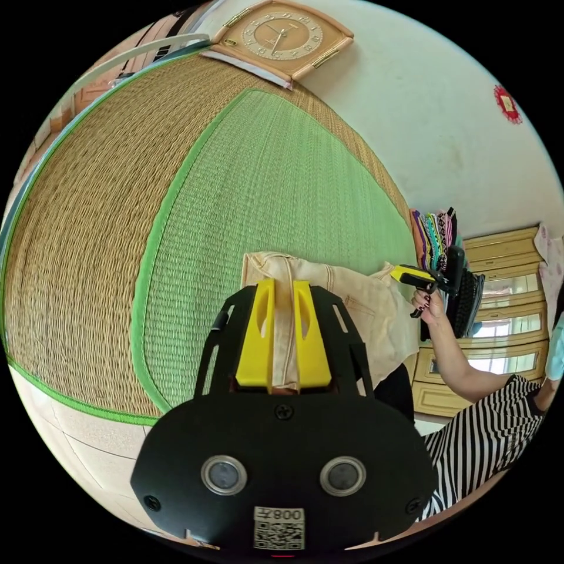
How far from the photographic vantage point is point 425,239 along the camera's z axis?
2.919ft

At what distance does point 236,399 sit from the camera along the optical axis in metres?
0.050

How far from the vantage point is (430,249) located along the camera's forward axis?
865 mm

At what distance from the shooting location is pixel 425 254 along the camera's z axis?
884 millimetres

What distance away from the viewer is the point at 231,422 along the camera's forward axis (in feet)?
0.138

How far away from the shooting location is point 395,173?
0.793 m

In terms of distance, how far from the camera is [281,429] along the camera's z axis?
4.1cm
